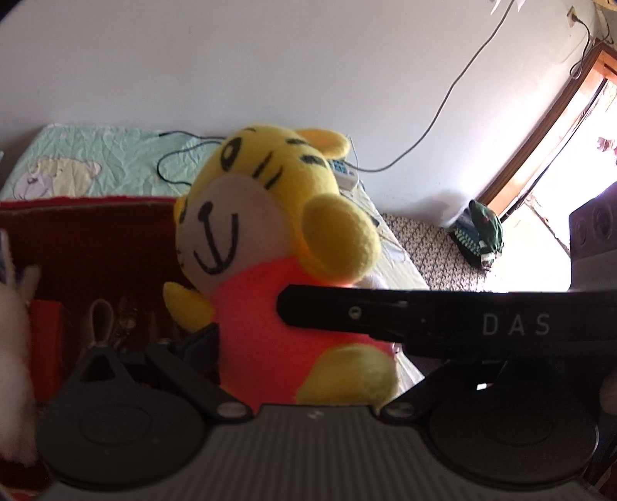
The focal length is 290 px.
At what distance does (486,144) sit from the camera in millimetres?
970

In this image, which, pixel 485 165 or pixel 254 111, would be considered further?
pixel 485 165

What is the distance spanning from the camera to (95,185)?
0.317m

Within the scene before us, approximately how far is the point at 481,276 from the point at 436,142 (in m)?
0.608

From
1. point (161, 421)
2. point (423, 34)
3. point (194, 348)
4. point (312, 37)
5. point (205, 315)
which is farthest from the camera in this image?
point (423, 34)

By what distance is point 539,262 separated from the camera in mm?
1873

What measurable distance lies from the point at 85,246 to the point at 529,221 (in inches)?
104.09

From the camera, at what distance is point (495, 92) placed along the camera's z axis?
0.751m

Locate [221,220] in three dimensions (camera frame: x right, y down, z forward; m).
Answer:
(-0.042, -0.015, 0.117)

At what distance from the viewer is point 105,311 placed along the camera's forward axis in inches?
7.71

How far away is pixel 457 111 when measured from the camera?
2.557ft

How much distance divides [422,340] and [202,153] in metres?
0.543

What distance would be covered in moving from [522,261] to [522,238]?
0.201m

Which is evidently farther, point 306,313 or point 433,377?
point 306,313

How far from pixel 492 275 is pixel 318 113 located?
108.2 centimetres

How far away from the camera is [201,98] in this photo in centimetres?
47.6

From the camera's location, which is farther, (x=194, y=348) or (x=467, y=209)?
(x=467, y=209)

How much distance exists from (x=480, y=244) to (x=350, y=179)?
758 millimetres

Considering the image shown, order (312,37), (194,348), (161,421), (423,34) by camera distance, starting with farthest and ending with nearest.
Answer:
(423,34)
(312,37)
(194,348)
(161,421)

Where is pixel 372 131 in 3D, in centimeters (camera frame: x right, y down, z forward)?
(14.9, -34.4, 72.8)

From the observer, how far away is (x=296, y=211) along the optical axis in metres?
0.111

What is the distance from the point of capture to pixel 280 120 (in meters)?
0.600

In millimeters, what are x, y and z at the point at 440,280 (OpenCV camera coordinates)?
(395, 79, 870)
